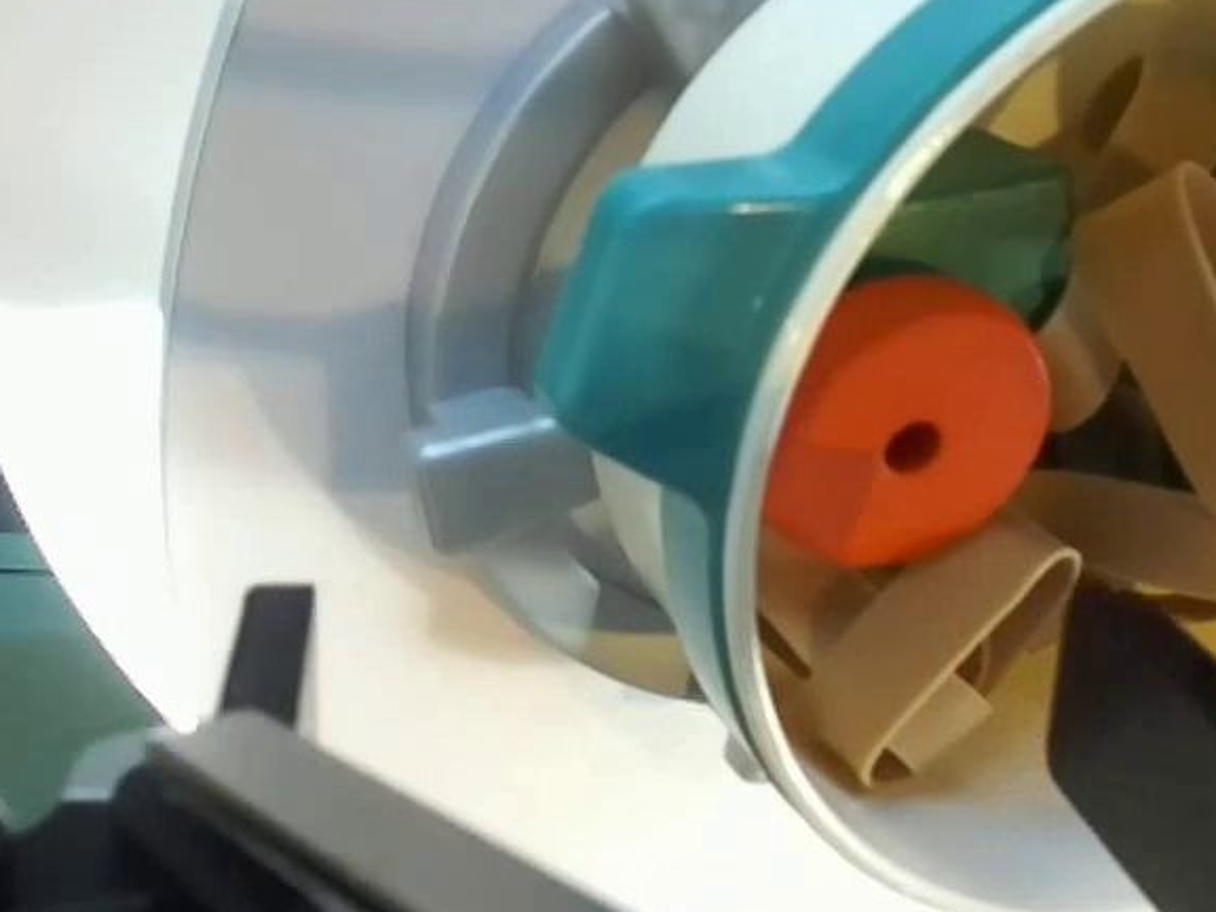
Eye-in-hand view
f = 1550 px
(1) What does the teal handle at column 704, row 233 measure across? I need it in inches. Answer in JSON.
Solution: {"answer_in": 0.8}
(2) Give me a length estimate for the teal handle at column 704, row 233. I need it in inches. Answer in JSON.
Solution: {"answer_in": 1.2}
(3) What's nearer the camera in this picture, the orange disc or the teal handle at column 704, row 233? Answer in JSON.
Solution: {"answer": "teal handle"}
